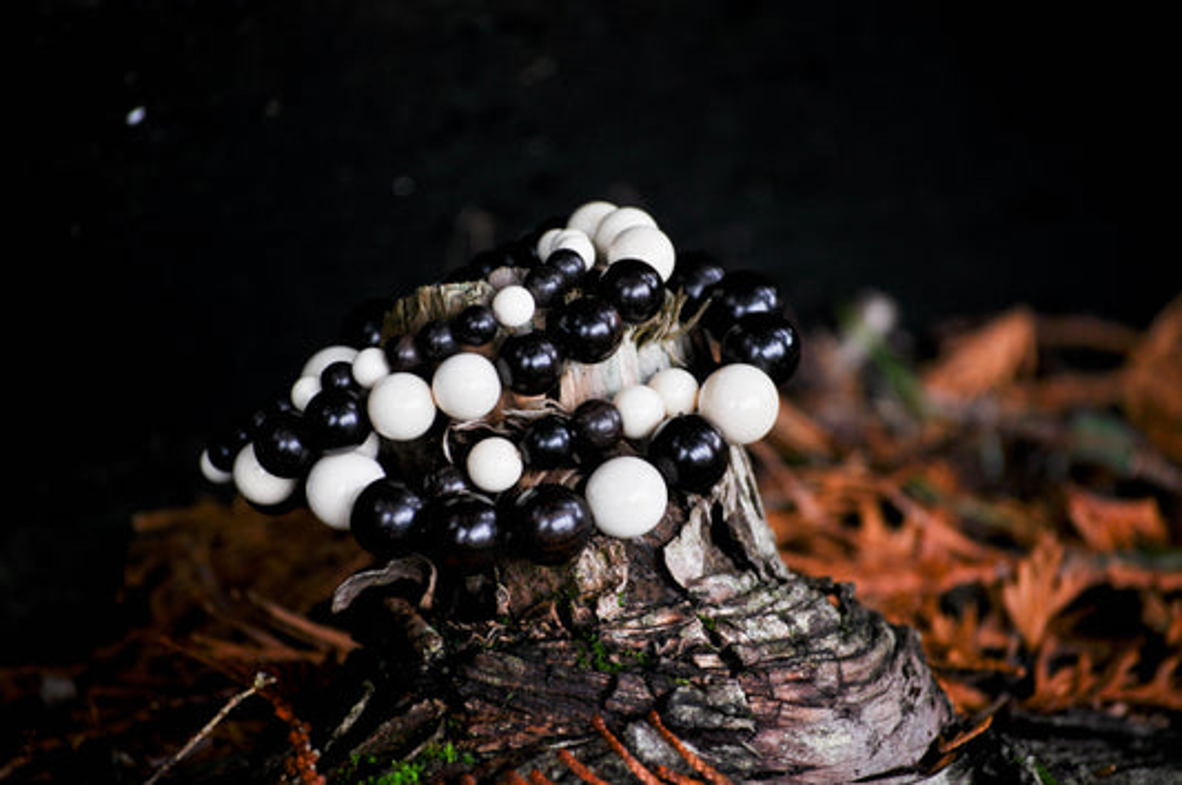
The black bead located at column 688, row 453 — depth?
137 mm
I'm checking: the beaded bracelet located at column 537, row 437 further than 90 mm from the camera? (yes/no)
Yes
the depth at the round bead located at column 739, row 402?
141 mm
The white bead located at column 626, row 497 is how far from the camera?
134 mm
